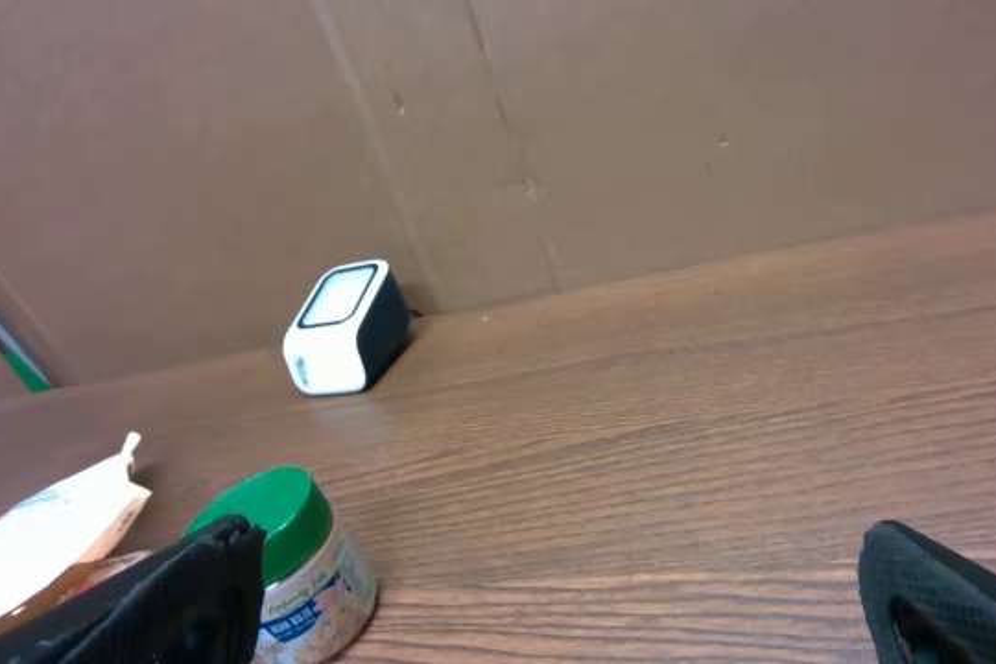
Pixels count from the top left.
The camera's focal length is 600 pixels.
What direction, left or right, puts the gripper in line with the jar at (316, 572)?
Going by the photo, left.

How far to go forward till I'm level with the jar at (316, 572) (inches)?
5.6 inches ahead.

